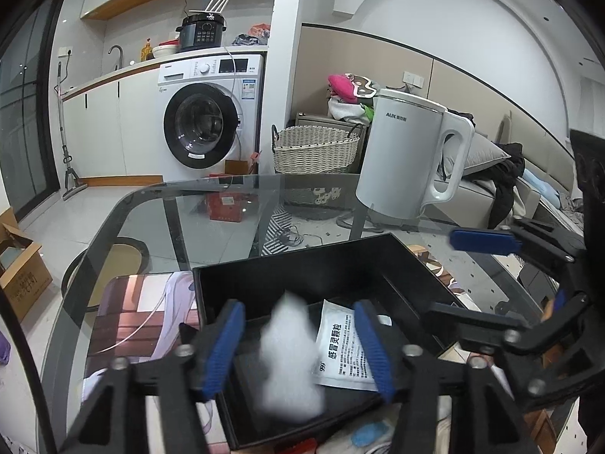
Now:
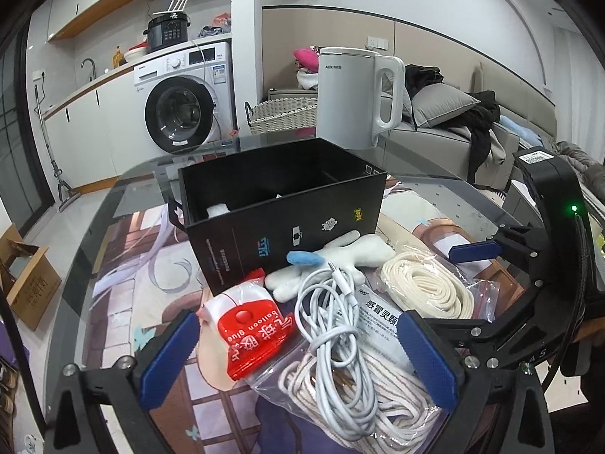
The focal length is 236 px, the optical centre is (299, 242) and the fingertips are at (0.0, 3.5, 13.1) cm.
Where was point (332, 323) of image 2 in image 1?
out of view
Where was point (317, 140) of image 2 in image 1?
[385, 238]
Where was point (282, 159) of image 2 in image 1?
[339, 258]
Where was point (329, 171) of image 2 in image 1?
[390, 277]
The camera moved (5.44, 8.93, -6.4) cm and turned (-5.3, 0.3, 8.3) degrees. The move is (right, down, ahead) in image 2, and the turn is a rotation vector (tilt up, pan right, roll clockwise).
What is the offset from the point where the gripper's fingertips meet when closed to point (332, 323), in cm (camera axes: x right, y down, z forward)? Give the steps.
Match in image 1: out of view, so can't triangulate
Depth ≈ 13.0 cm
Right of the camera ≈ 1.9 cm
Down from the camera ≈ 4.6 cm
From the fingertips = (right, down, depth) - fingertips = (1.9, 4.6, 13.0) - (0.0, 3.5, 13.1) = (1.9, 1.1, -0.1) cm
If I closed now, would that point be between the fingertips? maybe
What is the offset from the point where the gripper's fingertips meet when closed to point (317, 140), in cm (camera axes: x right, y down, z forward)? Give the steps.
Match in image 1: (385, 238)
Lens distortion: small
With the camera's turn undone = (385, 238) rotated by (5.3, -0.3, -8.3) degrees = (381, 204)
Parallax in x = 381 - 317 = 64 px
Pixels from centre = 381 - 299 = 82 px
Depth = (focal length × move right - pixels from centre × move ahead) / parallax = (236 × 5.44 - 82 × (-6.4)) / 64 = (1283.84 - (-524.8)) / 64 = 1808.64 / 64 = 28.3 cm
Right of the camera ≈ 2.3 cm
Down from the camera ≈ -13.1 cm
From the fingertips = (right, down, depth) - fingertips = (2.3, -13.1, 28.3) - (0.0, 3.5, 13.1) = (2.3, -16.6, 15.2) cm
If I closed now, would that point be between the fingertips? no
